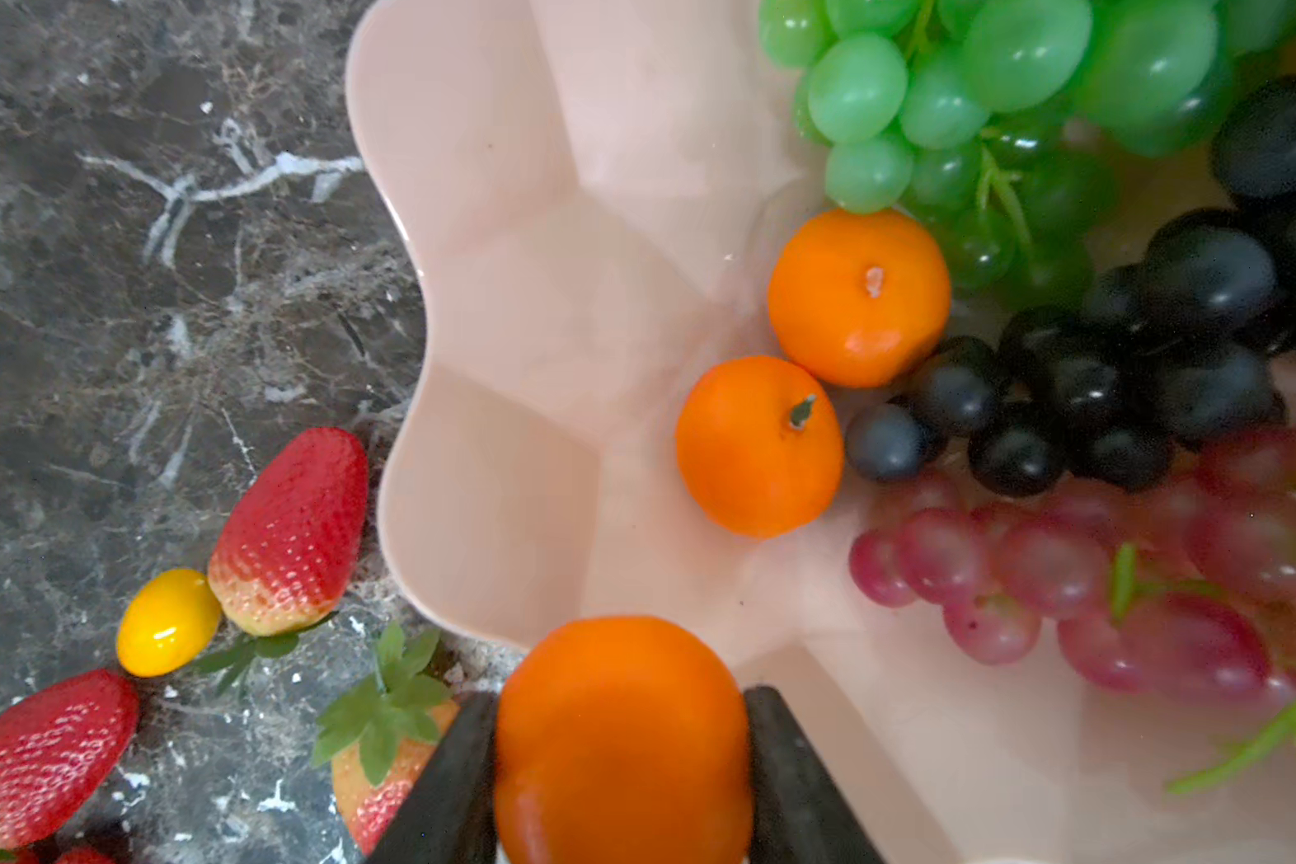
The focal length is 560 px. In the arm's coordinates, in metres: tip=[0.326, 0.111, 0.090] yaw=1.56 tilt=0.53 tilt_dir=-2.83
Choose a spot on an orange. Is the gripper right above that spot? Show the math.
Orange: pixel (622, 768)
Going straight down, the gripper lands at: (619, 722)
Offset right in the picture ≈ 0.004 m
Offset up in the picture ≈ 0.003 m
Picture right, in the arm's axes = (cos(yaw), sin(yaw)) = (cos(1.56), sin(1.56)) = (0.011, 1.000)
Picture up, in the arm's axes = (-sin(yaw), cos(yaw)) = (-1.000, 0.011)
Move = offset right · picture right + offset up · picture up = 0.004 · (0.011, 1.000) + 0.003 · (-1.000, 0.011) = (-0.003, 0.004) m
New position = tip + move = (0.326, 0.111) + (-0.003, 0.004) = (0.323, 0.115) m
Distance to move = √((-0.003)² + 0.004²) = 0.005 m
Lined up (within 0.02 m)? 0.005 < 0.02, so yes
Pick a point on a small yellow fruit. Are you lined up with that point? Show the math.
Small yellow fruit: pixel (172, 613)
Going straight down, the gripper lands at: (619, 722)
Offset right in the picture ≈ -0.156 m
Offset up in the picture ≈ -0.010 m, ignoring height (the point only appears above the landing spot because of the viewpoint)
Picture right, in the arm's axes = (cos(yaw), sin(yaw)) = (cos(1.56), sin(1.56)) = (0.011, 1.000)
Picture up, in the arm's axes = (-sin(yaw), cos(yaw)) = (-1.000, 0.011)
Move = offset right · picture right + offset up · picture up = -0.156 · (0.011, 1.000) + (-0.010) · (-1.000, 0.011) = (0.008, -0.156) m
New position = tip + move = (0.326, 0.111) + (0.008, -0.156) = (0.334, -0.045) m
Distance to move = √(0.008² + (-0.156)²) = 0.156 m
Lined up (within 0.02 m)? 0.156 ≥ 0.02, so no
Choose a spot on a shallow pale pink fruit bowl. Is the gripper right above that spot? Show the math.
Shallow pale pink fruit bowl: pixel (589, 164)
Going straight down, the gripper lands at: (619, 722)
Offset right in the picture ≈ -0.016 m
Offset up in the picture ≈ 0.111 m
Picture right, in the arm's axes = (cos(yaw), sin(yaw)) = (cos(1.56), sin(1.56)) = (0.011, 1.000)
Picture up, in the arm's axes = (-sin(yaw), cos(yaw)) = (-1.000, 0.011)
Move = offset right · picture right + offset up · picture up = -0.016 · (0.011, 1.000) + 0.111 · (-1.000, 0.011) = (-0.111, -0.015) m
New position = tip + move = (0.326, 0.111) + (-0.111, -0.015) = (0.215, 0.096) m
Distance to move = √((-0.111)² + (-0.015)²) = 0.112 m
Lined up (within 0.02 m)? 0.112 ≥ 0.02, so no
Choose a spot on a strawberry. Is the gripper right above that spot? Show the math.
Strawberry: pixel (29, 768)
Going straight down, the gripper lands at: (619, 722)
Offset right in the picture ≈ -0.201 m
Offset up in the picture ≈ -0.055 m
Picture right, in the arm's axes = (cos(yaw), sin(yaw)) = (cos(1.56), sin(1.56)) = (0.011, 1.000)
Picture up, in the arm's axes = (-sin(yaw), cos(yaw)) = (-1.000, 0.011)
Move = offset right · picture right + offset up · picture up = -0.201 · (0.011, 1.000) + (-0.055) · (-1.000, 0.011) = (0.053, -0.202) m
New position = tip + move = (0.326, 0.111) + (0.053, -0.202) = (0.379, -0.091) m
Distance to move = √(0.053² + (-0.202)²) = 0.209 m
Lined up (within 0.02 m)? 0.209 ≥ 0.02, so no
